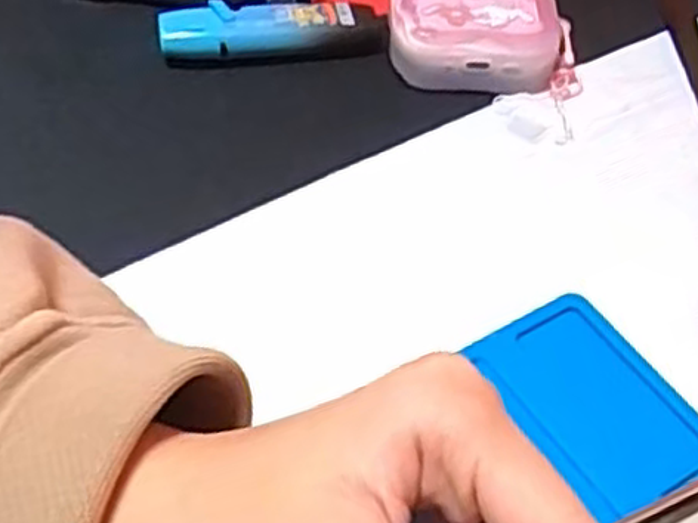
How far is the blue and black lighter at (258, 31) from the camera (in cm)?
38.0
